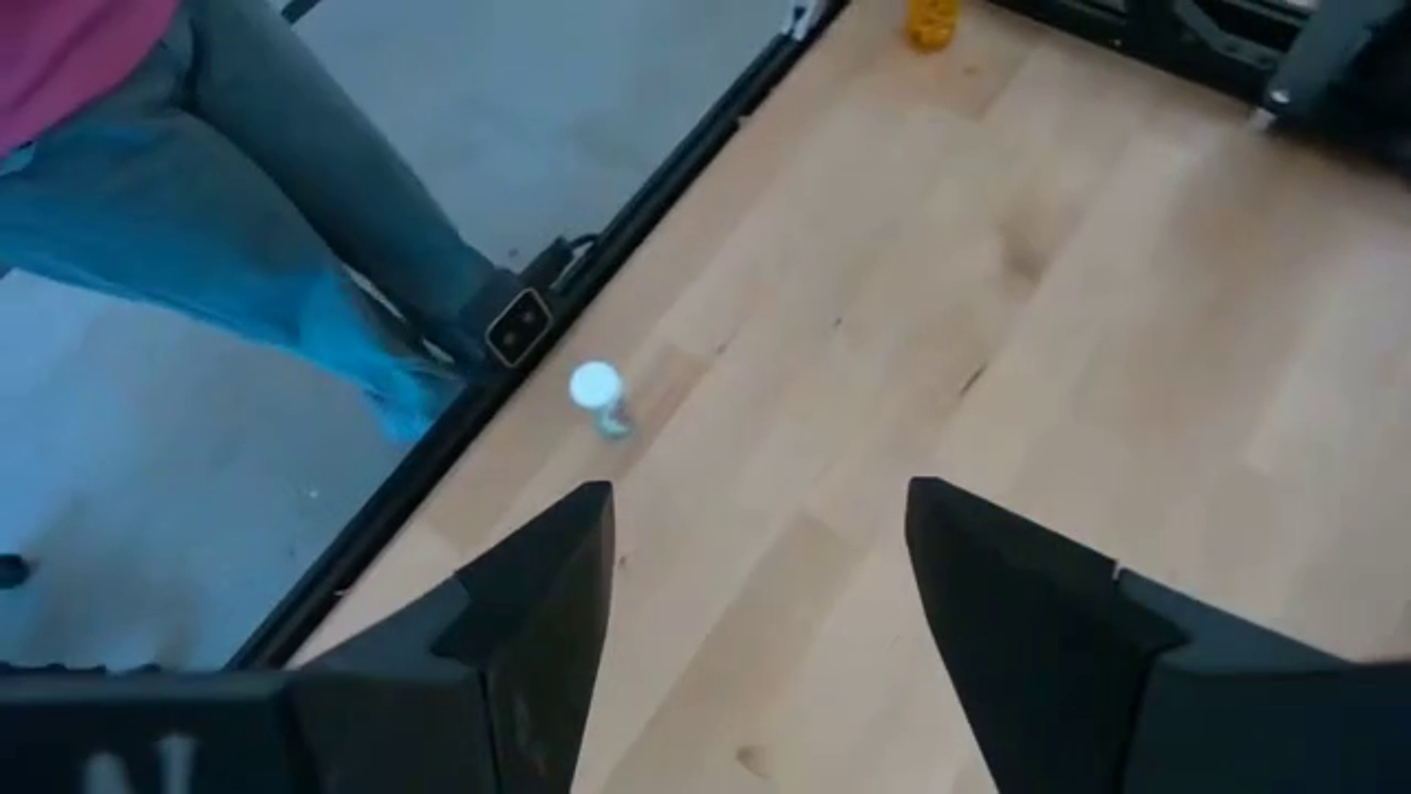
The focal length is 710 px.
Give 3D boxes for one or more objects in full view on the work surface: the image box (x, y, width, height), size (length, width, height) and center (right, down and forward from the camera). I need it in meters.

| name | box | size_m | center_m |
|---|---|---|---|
| small white-capped vial | [571, 362, 62, 77] | [0.025, 0.025, 0.063] | [-0.055, 0.007, 0.417] |

